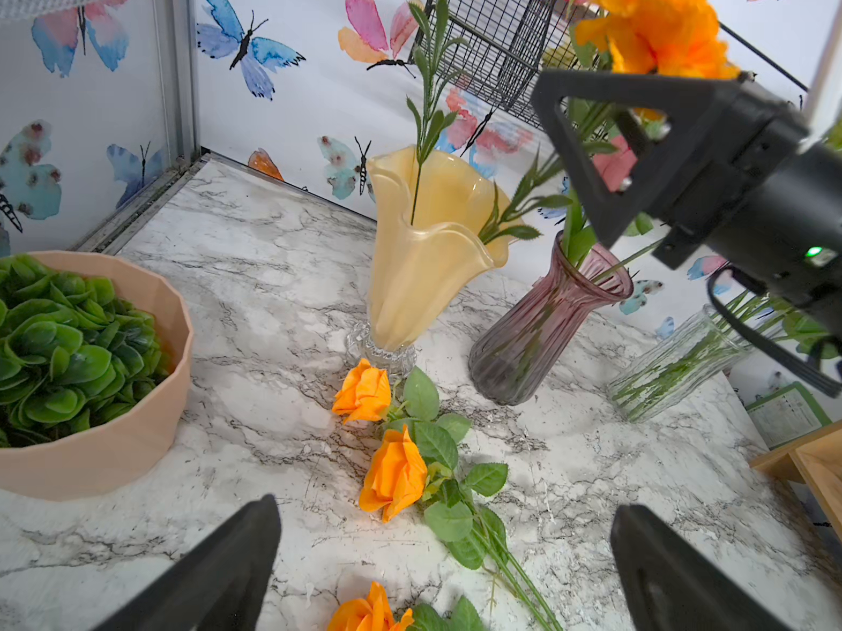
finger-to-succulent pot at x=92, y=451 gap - 242 millimetres
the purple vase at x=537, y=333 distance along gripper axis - 300 millimetres
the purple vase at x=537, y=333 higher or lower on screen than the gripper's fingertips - higher
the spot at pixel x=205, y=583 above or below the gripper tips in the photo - below
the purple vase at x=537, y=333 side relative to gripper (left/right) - right
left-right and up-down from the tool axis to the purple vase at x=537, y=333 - 107 millimetres right, then 117 millimetres down
